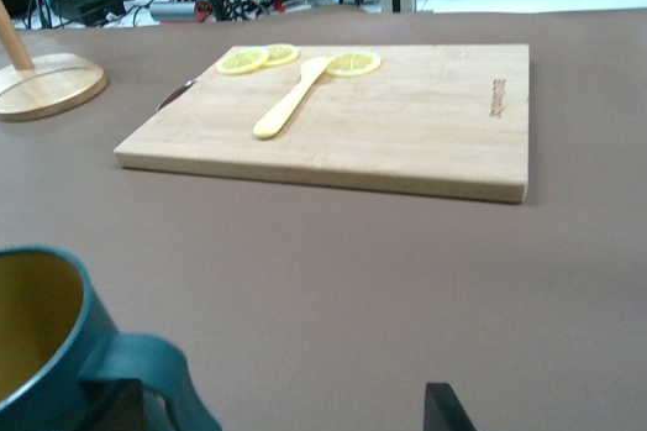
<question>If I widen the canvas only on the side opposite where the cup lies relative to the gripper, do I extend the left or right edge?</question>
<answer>right</answer>
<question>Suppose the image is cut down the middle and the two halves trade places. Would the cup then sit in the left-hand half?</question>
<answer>no</answer>
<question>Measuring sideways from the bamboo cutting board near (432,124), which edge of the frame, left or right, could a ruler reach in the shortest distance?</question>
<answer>right</answer>
